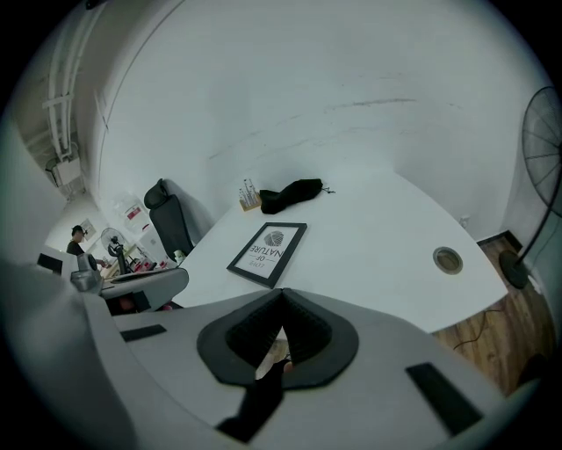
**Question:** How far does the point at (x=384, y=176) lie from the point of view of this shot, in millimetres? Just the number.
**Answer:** 476

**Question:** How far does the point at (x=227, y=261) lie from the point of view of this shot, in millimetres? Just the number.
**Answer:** 382

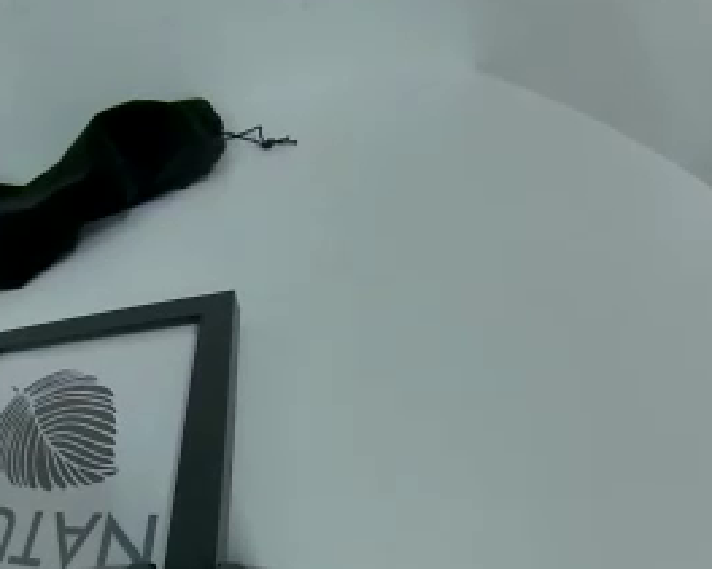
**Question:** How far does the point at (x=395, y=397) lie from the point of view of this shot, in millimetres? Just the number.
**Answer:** 168

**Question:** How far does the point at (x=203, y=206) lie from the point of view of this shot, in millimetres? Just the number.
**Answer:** 284

